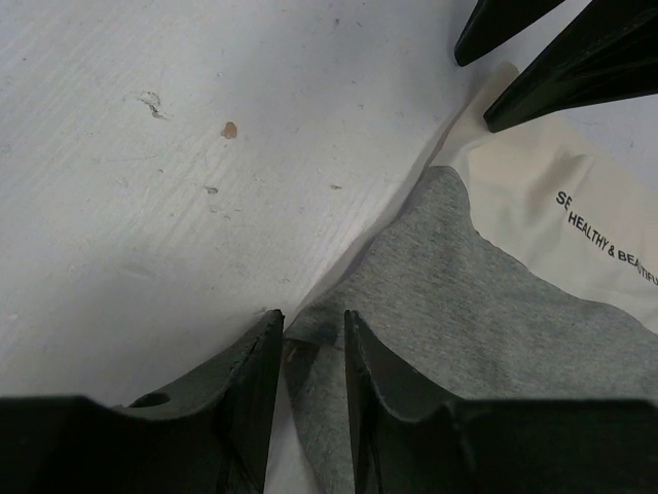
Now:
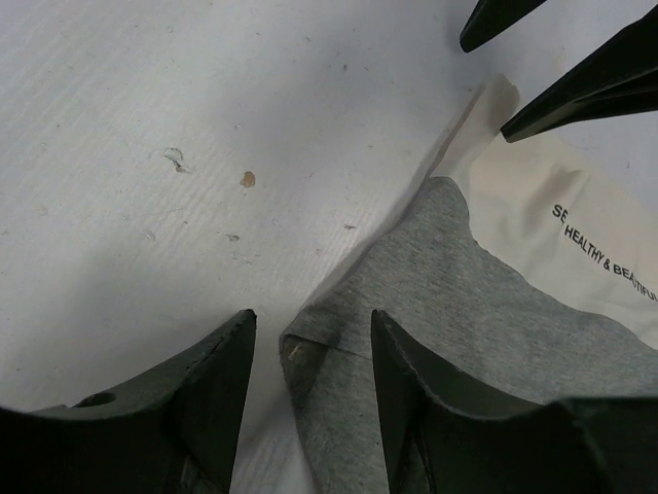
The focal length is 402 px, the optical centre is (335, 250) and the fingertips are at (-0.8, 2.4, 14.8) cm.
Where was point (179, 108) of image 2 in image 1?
[158, 51]
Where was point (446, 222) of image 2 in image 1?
[448, 213]
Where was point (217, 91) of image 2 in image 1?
[199, 35]
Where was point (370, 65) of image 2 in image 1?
[364, 20]
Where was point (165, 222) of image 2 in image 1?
[138, 169]
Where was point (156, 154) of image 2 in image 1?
[132, 97]
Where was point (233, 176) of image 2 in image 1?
[214, 126]
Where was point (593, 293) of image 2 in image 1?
[598, 281]
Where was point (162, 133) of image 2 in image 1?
[139, 75]
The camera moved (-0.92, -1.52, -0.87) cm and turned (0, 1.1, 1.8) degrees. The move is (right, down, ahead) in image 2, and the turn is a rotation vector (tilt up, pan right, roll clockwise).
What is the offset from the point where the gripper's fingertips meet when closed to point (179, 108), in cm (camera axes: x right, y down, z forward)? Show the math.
Same point in image 1: (158, 51)
Lens distortion: small
Without the rotation = (158, 51) rotated by (0, -1.1, -1.8) degrees = (142, 55)
Parallax in y = 55 - 108 = -53 px
Pixels from centre = 55 - 250 = -195 px
Depth = (focal length * move down - pixels from centre * move ahead) / parallax = (402 * (-1.52) - (-195) * (-0.87)) / (-53) = (-611.04 - 169.65) / (-53) = -780.69 / (-53) = 14.7 cm
Right of the camera = (x - centre x) * depth / focal length = (179 - 335) * 14.7 / 402 = -5.7 cm
Down from the camera = (y - centre y) * depth / focal length = (108 - 250) * 14.7 / 402 = -5.2 cm
Offset = (right, down, depth) - fingertips = (-5.7, -5.2, 14.7) - (-0.8, 2.4, 14.8) = (-4.9, -7.6, -0.1) cm
Between the fingers? no
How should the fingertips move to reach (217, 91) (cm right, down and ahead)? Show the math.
Same point in image 1: (199, 35)
Lens distortion: small
Without the rotation = (199, 35) rotated by (0, -1.1, -1.8) degrees = (184, 38)
Parallax in y = 38 - 91 = -53 px
Pixels from centre = 38 - 250 = -212 px
Depth = (focal length * move down - pixels from centre * move ahead) / parallax = (402 * (-1.52) - (-212) * (-0.87)) / (-53) = (-611.04 - 184.44) / (-53) = -795.48 / (-53) = 15.0 cm
Right of the camera = (x - centre x) * depth / focal length = (217 - 335) * 15.0 / 402 = -4.4 cm
Down from the camera = (y - centre y) * depth / focal length = (91 - 250) * 15.0 / 402 = -5.9 cm
Offset = (right, down, depth) - fingertips = (-4.4, -5.9, 15.0) - (-0.8, 2.4, 14.8) = (-3.6, -8.3, 0.2) cm
Between the fingers? no
